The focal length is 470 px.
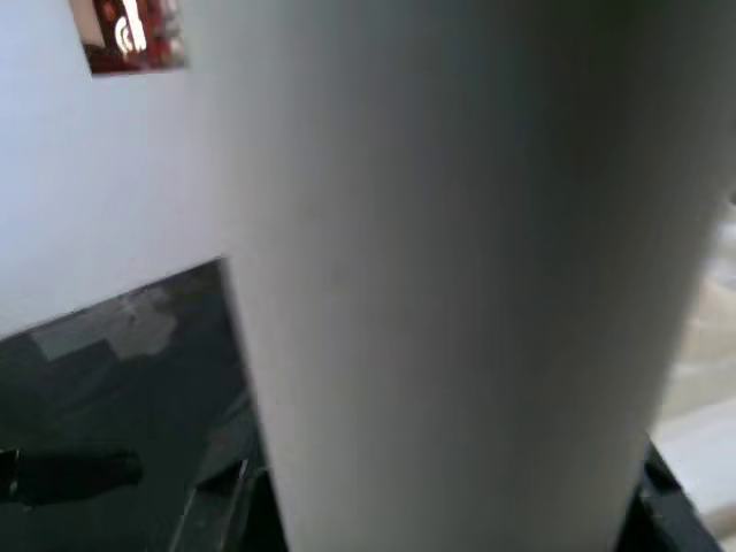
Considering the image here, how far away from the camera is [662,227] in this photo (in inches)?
1.94

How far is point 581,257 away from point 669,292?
0.051 ft

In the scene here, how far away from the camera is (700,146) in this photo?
0.153 feet

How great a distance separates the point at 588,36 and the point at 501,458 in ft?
0.16

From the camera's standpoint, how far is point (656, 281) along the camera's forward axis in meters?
0.05

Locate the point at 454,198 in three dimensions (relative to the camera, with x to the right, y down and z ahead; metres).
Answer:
(0.008, -0.007, 0.045)

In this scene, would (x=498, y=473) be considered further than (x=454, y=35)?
Yes

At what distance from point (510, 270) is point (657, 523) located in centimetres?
4.5

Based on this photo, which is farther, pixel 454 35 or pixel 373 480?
pixel 373 480

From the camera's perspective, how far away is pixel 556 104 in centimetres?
4.1

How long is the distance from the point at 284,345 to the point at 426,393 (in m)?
0.02

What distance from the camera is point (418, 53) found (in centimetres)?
4.1

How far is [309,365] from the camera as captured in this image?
0.06 metres

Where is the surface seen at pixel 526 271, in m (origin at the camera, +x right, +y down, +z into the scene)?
(0.016, 0.000, 0.048)

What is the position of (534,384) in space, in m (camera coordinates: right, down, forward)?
(0.019, 0.013, 0.054)

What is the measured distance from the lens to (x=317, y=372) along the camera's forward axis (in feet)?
0.19

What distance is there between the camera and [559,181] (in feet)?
0.14

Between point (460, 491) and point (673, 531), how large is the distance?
0.091 feet

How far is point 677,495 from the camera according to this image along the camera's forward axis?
0.221 ft
